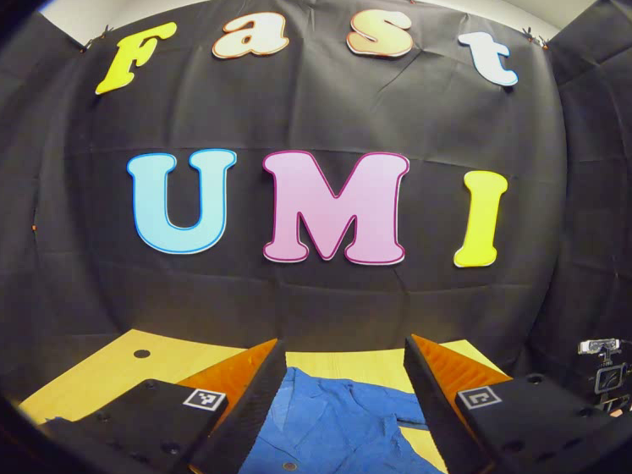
Pixel (x=491, y=51) has a depth from the camera of 50.8 cm.
In camera coordinates, pixel (x=342, y=175) has a depth of 62.6 cm.
Going straight from pixel (x=362, y=245) to pixel (x=491, y=51) covers 80.7 cm.
The photo places pixel (x=387, y=113) at a depth of 58.6 cm.
